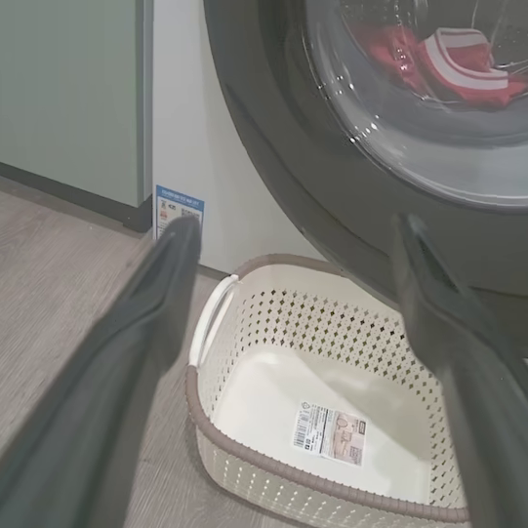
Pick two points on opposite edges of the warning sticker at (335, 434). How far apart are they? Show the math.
Physical size ≈ 8.5 cm
Edge pixels: (295, 424), (363, 442)
Apparent size = √((363 - 295)² + (442 - 424)²) = 70 px
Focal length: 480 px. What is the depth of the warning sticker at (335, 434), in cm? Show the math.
Depth = focal length × physical size / apparent size = 480 × 8.5 / 70 = 58.3 cm
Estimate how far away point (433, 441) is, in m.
0.578
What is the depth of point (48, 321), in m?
0.633
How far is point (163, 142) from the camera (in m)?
0.600
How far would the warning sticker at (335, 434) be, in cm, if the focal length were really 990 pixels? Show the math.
Depth = focal length × physical size / apparent size = 990 × 8.5 / 70 = 120.2 cm
